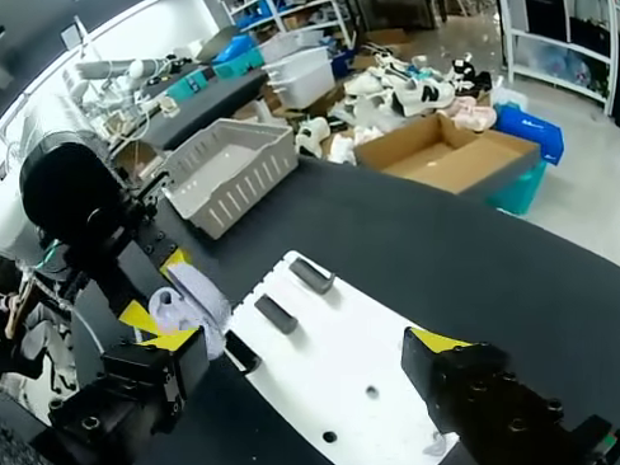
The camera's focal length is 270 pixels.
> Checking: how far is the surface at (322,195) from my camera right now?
About 43.3 centimeters
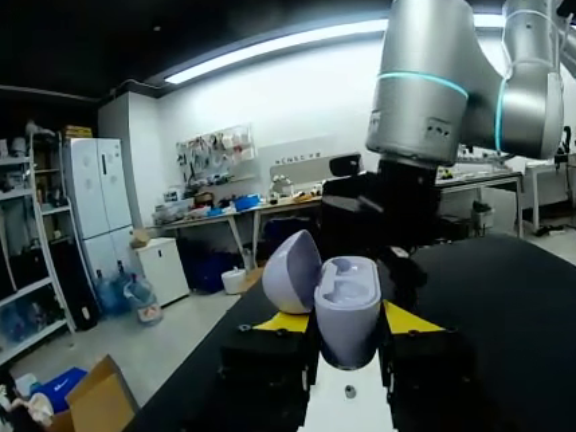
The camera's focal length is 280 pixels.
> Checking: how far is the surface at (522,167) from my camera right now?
About 192.6 centimeters
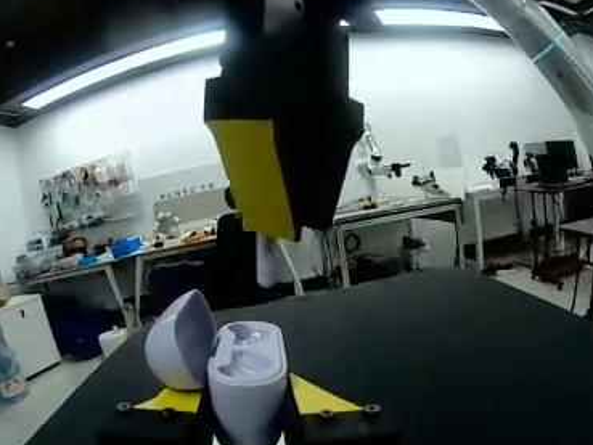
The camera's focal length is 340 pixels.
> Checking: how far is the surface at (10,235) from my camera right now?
About 258.0 centimeters
